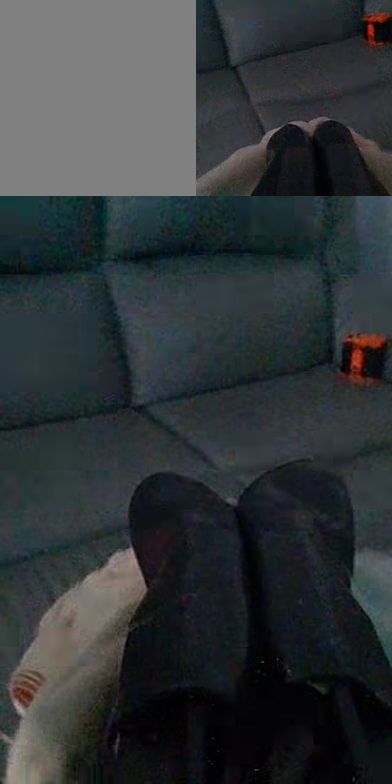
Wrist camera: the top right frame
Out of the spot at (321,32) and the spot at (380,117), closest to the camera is the spot at (380,117).
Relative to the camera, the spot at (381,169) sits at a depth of 0.100 m.
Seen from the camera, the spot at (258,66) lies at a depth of 0.885 m.
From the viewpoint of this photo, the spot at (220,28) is 0.915 m away.
